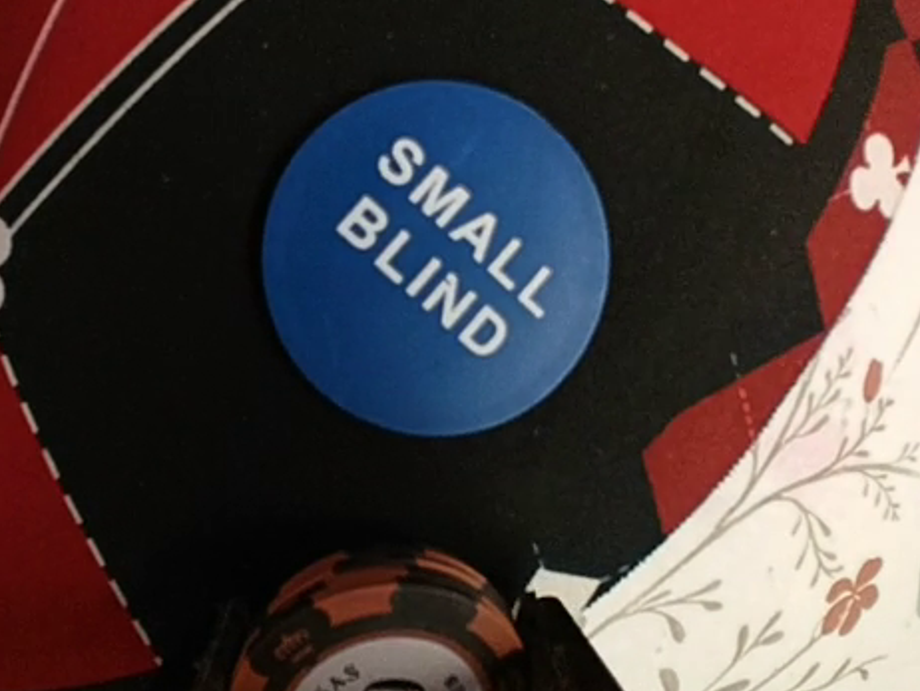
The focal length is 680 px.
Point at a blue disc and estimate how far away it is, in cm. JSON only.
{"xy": [437, 255], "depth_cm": 9.1}
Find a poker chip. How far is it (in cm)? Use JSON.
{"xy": [383, 654], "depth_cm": 7.0}
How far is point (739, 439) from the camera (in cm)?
10.1
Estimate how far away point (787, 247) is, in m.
0.10
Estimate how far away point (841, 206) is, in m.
0.10
